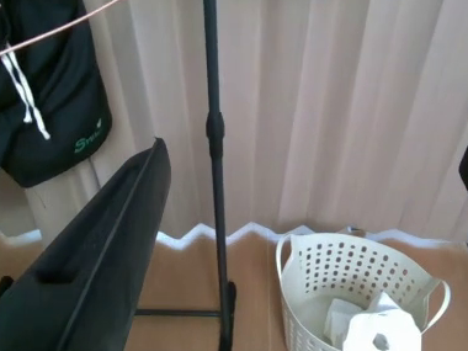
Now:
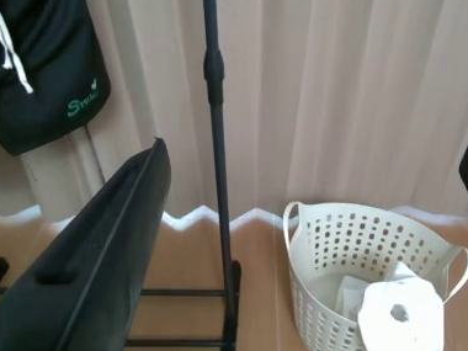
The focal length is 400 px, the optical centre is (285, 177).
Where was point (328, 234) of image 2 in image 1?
[318, 261]
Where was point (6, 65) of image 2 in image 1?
[27, 119]
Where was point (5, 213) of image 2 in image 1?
[9, 234]
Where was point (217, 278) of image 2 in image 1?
[213, 299]
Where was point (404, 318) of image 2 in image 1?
[385, 347]
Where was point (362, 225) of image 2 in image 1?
[350, 253]
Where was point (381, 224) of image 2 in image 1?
[368, 253]
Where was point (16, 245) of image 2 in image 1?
[21, 265]
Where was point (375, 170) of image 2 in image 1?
[364, 197]
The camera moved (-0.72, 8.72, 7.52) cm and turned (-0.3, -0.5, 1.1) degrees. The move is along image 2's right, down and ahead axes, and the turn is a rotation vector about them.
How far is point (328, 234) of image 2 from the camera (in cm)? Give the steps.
In image 1: (318, 261)
Lens distortion: small
Corrected for the turn = (318, 261) rotated by (0.3, 0.5, -1.1) degrees = (323, 258)
Parallax in y = 258 - 234 = 24 px
Pixels from centre = 258 - 177 = 81 px
Depth = (focal length · move down - pixels from centre · move ahead) / parallax = (400 · 8.72 - 81 · 7.52) / 24 = (3488 - 609.12) / 24 = 2878.88 / 24 = 120.0 cm
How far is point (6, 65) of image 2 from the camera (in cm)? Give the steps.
In image 1: (27, 119)
Lens distortion: small
Corrected for the turn = (27, 119) rotated by (0.3, 0.5, -1.1) degrees = (31, 122)
Parallax in y = 122 - 65 = 57 px
Pixels from centre = 122 - 177 = -55 px
Depth = (focal length · move down - pixels from centre · move ahead) / parallax = (400 · 8.72 - (-55) · 7.52) / 57 = (3488 - (-413.6)) / 57 = 3901.6 / 57 = 68.4 cm
